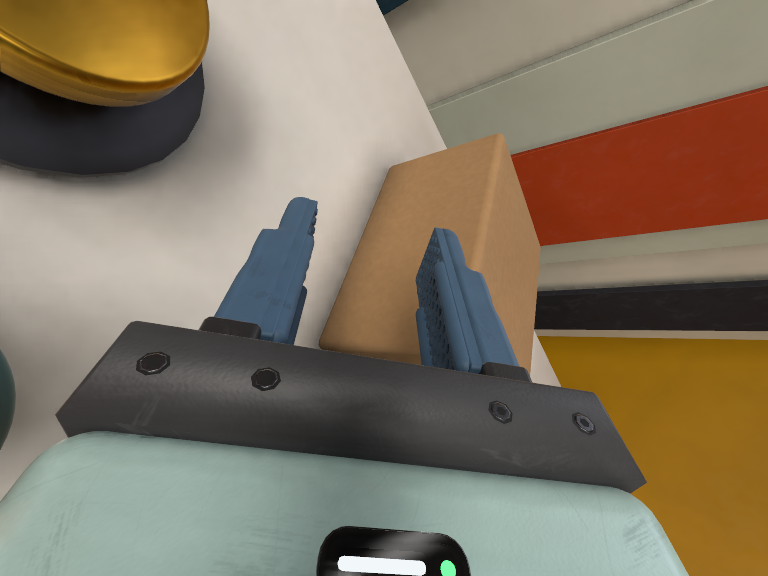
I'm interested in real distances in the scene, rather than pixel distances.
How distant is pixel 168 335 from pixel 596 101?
83.9 centimetres

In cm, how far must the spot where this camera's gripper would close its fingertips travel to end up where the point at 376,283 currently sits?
12.1

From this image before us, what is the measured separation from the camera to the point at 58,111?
0.474 feet

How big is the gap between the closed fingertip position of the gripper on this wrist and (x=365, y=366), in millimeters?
92

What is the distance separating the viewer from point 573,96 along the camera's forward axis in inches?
26.63

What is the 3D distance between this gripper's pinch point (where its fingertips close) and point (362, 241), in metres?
0.16

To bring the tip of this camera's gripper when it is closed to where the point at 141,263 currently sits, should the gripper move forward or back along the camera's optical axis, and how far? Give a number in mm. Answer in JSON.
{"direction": "forward", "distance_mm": 25}

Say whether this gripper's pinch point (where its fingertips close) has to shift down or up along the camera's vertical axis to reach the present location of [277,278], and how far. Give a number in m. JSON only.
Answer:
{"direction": "down", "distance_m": 0.017}

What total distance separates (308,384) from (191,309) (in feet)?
0.54

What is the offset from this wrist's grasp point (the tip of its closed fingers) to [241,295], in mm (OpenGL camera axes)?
(-29, -22, 65)

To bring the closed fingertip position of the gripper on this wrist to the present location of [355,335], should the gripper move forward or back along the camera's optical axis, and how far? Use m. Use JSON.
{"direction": "forward", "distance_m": 0.099}

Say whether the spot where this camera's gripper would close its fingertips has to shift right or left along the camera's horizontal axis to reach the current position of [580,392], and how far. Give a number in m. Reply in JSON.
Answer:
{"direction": "right", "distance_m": 0.048}

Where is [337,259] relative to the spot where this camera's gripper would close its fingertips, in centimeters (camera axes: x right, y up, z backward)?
(-3.3, 0.4, -14.5)

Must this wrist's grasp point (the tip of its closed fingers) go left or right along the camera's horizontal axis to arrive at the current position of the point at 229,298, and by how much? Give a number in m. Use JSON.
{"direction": "left", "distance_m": 0.032}

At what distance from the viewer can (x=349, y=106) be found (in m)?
0.32

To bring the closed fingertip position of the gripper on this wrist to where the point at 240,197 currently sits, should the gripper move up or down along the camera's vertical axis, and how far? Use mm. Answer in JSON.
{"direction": "up", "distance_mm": 38}

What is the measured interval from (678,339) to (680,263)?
0.62 m

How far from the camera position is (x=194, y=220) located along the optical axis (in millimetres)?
201

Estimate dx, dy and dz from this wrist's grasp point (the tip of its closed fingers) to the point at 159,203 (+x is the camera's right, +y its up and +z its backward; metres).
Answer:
(-0.113, 0.025, -0.034)

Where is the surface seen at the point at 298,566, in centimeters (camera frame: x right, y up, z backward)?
(-1.0, -3.2, -4.1)
